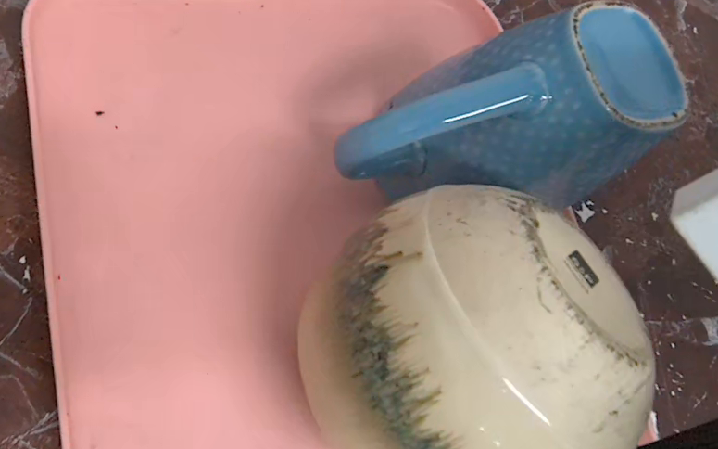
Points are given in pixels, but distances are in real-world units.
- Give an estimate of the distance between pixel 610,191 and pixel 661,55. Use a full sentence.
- Pixel 610,191 and pixel 661,55 are 15.1 centimetres apart.
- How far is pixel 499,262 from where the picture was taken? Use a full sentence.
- The camera is separated from pixel 499,262 by 21.4 centimetres.
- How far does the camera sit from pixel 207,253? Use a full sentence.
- The distance between the camera and pixel 207,253 comes out to 26.4 centimetres.
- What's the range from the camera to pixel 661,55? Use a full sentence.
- In this image, the depth of pixel 661,55 is roughly 27.2 centimetres.
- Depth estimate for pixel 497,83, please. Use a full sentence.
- The depth of pixel 497,83 is 25.7 centimetres.
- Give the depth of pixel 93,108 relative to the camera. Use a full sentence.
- Measured from the camera, pixel 93,108 is 25.0 centimetres away.
